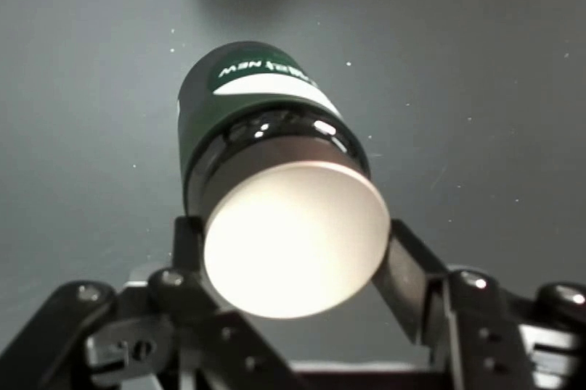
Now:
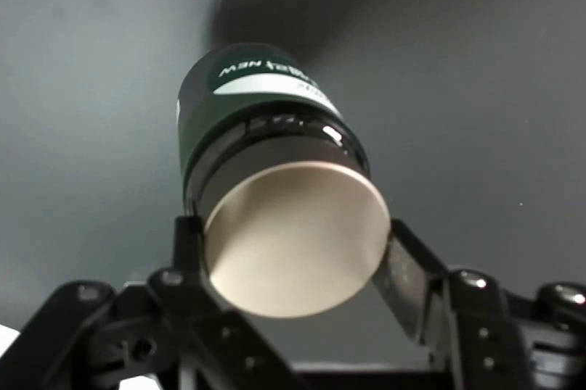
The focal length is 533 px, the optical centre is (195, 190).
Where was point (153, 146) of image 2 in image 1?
[326, 349]
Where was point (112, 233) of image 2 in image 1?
out of view
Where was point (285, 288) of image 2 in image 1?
moved
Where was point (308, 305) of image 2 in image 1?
moved
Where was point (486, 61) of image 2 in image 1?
[529, 248]
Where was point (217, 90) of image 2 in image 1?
moved
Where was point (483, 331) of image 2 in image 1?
on the gripper
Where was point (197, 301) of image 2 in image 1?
on the gripper
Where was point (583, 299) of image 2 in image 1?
on the gripper
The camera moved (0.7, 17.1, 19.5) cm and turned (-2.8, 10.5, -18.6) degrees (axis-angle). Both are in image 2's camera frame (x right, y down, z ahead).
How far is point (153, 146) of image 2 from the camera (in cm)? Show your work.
Match in image 1: (326, 349)
Lens distortion: small
Without the rotation = (326, 349) rotated by (2.8, -10.5, 18.6) degrees = (175, 335)
Disparity in y = 335 - 146 = 189 px
Pixels from centre = 335 - 190 = 145 px
Depth = (focal length * move down - pixels from centre * move ahead) / disparity = (533 * 17.1 - 145 * 19.5) / 189 = (9114.3 - 2827.5) / 189 = 6286.8 / 189 = 33.3 cm
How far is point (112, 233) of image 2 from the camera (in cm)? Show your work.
Match in image 1: out of view, so can't triangulate
Depth: about 37.1 cm
